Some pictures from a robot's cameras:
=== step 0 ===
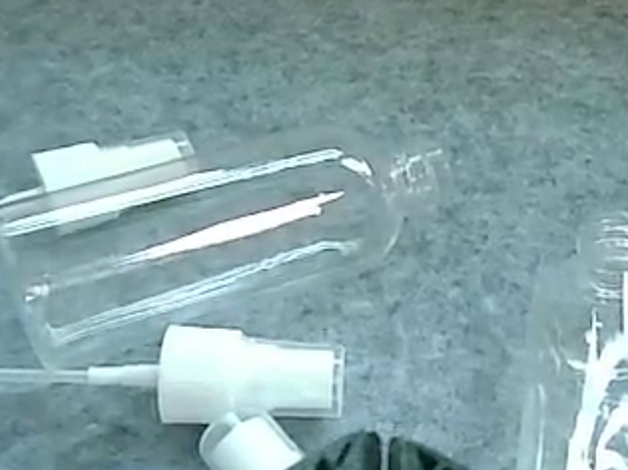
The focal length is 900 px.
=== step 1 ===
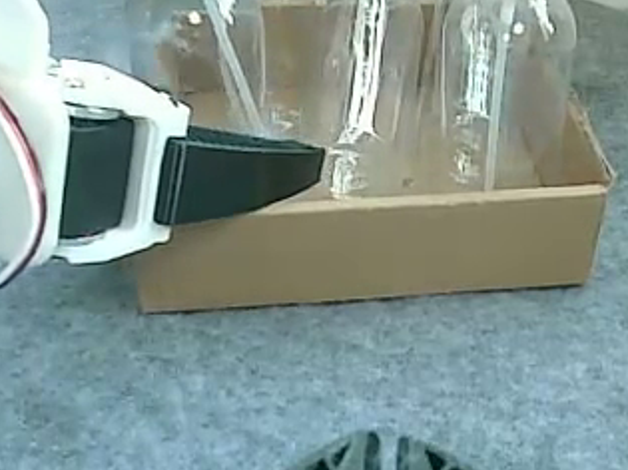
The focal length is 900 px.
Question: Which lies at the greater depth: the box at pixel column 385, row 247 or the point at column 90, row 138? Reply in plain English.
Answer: That's the box at pixel column 385, row 247.

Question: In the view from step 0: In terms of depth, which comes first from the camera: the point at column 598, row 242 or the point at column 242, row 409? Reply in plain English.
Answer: That would be the point at column 242, row 409.

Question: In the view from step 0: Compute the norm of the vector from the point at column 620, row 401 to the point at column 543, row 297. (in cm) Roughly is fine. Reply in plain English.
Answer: Around 4 cm.

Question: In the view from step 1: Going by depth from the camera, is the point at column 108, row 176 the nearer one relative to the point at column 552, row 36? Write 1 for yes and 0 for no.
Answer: 1

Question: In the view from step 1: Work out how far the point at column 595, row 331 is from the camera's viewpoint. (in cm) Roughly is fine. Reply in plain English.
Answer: Approximately 28 cm.

